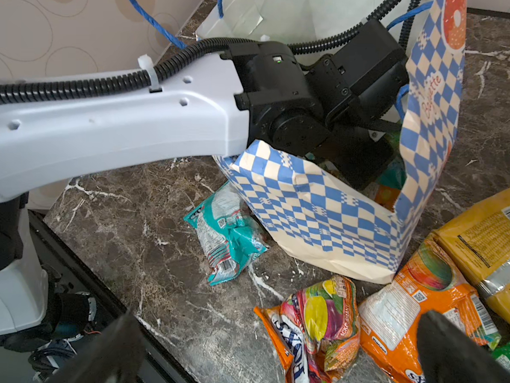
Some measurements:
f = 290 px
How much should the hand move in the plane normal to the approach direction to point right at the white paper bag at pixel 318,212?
Right 1.2 in, then down 1.8 in
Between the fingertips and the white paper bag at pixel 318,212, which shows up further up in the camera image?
The white paper bag at pixel 318,212
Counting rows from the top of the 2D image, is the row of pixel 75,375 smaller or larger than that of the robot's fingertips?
Larger
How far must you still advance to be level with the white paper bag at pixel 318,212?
5.0 in
